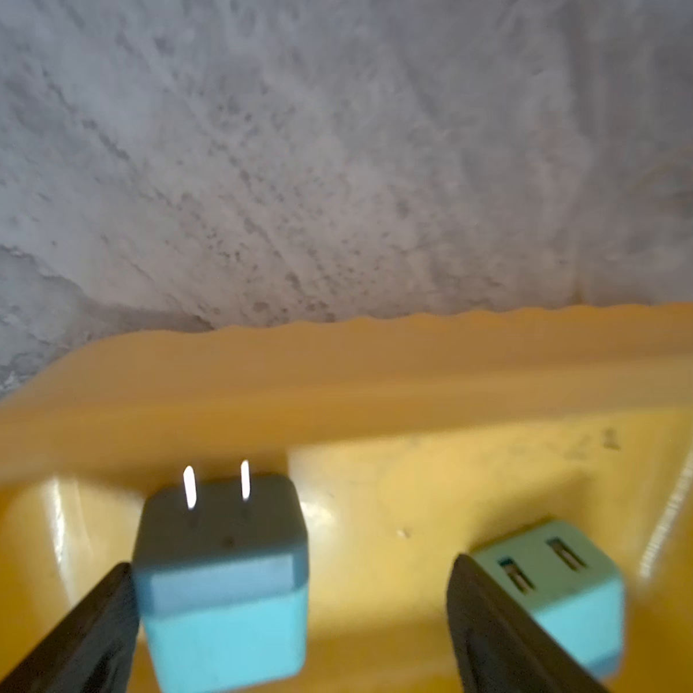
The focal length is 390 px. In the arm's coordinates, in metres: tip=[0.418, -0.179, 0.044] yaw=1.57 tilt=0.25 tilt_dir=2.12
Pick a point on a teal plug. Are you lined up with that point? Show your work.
Teal plug: at (223, 593)
Spot straight below the gripper: (294, 573)
Error right in the picture ≈ -0.018 m
Error up in the picture ≈ 0.003 m
Picture right, in the arm's axes = (cos(yaw), sin(yaw)) = (cos(1.57), sin(1.57)) = (0.001, 1.000)
Picture up, in the arm's axes = (-sin(yaw), cos(yaw)) = (-1.000, 0.001)
Move = error right * picture right + error up * picture up = -0.018 * (0.001, 1.000) + 0.003 * (-1.000, 0.001) = (-0.003, -0.018) m
Target = tip + move = (0.418, -0.179) + (-0.003, -0.018) = (0.415, -0.197) m
Distance to move = sqrt((-0.003)^2 + (-0.018)^2) = 0.018 m
Lined up (within 0.02 m)? 0.018 < 0.02, so yes
